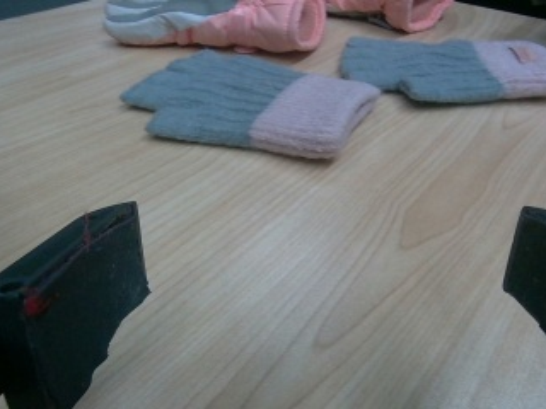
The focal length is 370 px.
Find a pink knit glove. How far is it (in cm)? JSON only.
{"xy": [278, 26], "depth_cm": 28.0}
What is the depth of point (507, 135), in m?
0.223
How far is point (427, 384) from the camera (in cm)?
11.8
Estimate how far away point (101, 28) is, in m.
0.371
